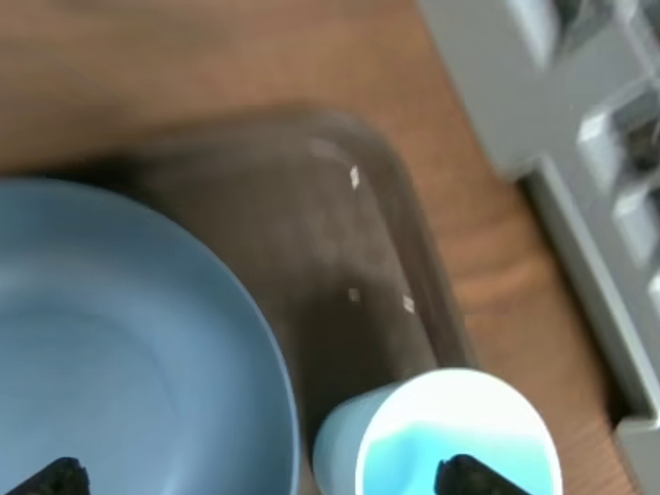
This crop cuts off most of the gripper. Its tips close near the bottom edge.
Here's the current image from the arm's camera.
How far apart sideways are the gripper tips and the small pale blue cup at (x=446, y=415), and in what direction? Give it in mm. right 81 mm
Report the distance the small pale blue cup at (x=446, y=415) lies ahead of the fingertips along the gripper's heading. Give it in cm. roughly 11.3 cm
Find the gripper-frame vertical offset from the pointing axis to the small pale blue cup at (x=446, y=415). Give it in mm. down 75 mm
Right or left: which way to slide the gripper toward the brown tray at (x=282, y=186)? right
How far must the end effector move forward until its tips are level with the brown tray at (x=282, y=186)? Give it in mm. roughly 205 mm
